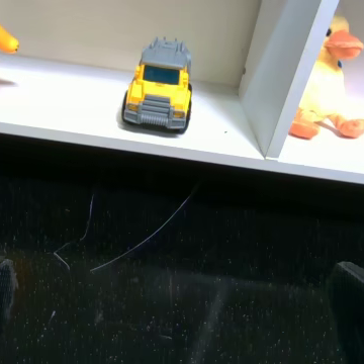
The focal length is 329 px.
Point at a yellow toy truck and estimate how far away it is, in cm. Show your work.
Position in the image: (159, 85)
Opposite edges: (132, 78), (191, 90)
Apparent size = √((191 − 132)² + (90 − 78)²) = 60 px
Physical size ≈ 5.7 cm
Depth = focal length × physical size ÷ apparent size = 329 × 5.7 ÷ 60 = 31.3 cm
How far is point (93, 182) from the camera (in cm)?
39.8
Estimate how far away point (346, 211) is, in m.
0.420
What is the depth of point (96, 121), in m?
0.320
